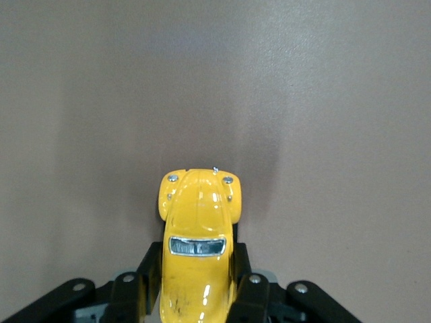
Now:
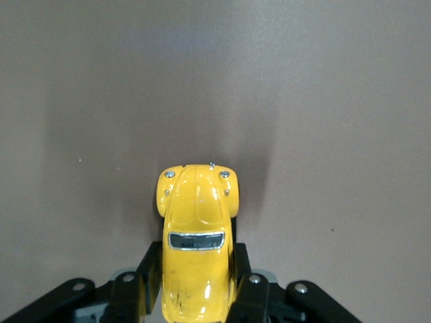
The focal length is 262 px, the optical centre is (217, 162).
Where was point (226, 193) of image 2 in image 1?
moved
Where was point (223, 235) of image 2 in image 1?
moved
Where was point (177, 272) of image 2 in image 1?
moved
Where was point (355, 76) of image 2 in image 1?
out of view
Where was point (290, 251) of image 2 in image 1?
out of view
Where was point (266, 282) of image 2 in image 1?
on the gripper
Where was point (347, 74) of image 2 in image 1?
out of view
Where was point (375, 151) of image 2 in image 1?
out of view
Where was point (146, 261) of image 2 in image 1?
on the gripper
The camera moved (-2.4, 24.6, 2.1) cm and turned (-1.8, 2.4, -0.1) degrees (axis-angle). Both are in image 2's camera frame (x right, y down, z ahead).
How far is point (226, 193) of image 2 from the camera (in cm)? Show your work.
Match in image 1: it moved, so can't triangulate
Estimated depth: about 14.8 cm
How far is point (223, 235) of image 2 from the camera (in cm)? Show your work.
Match in image 1: it moved, so can't triangulate
Estimated depth: about 13.7 cm
